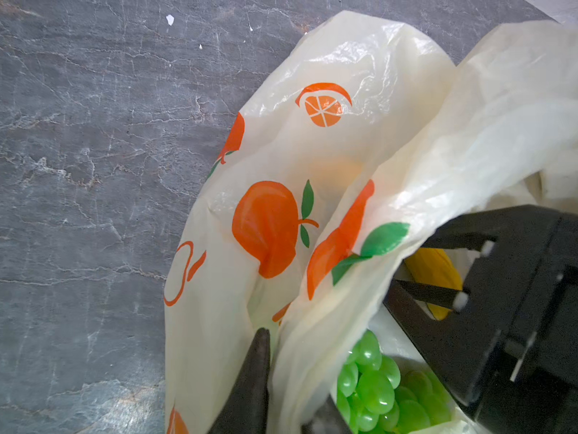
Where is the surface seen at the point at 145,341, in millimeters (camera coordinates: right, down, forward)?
(-90, 73, 150)

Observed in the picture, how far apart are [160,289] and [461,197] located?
0.168 m

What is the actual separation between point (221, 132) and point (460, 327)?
18.5 cm

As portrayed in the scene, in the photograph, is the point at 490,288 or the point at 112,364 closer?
the point at 490,288

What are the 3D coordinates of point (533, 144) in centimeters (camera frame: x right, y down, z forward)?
(7.5, -2.1, 7.7)

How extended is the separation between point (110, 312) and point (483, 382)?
0.610ft

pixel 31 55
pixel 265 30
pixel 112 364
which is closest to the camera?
pixel 112 364

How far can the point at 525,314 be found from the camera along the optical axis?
0.076 metres

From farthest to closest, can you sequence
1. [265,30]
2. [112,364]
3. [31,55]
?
[265,30] → [31,55] → [112,364]

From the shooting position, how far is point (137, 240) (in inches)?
6.32

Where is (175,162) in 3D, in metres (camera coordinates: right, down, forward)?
(-0.086, -0.039, 0.178)

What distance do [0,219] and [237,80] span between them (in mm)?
186

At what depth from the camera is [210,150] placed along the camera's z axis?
0.615ft

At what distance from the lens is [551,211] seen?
0.078 m

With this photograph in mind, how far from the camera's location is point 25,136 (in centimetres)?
15.4

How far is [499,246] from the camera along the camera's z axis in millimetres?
81

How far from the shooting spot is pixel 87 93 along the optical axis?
17.0 centimetres

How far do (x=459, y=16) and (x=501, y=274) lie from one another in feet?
1.311

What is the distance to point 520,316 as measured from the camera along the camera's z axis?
76mm

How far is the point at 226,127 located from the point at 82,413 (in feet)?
0.632

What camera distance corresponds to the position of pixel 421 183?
7.0cm

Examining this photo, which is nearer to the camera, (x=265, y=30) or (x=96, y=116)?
(x=96, y=116)

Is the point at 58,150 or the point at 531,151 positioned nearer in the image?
the point at 531,151
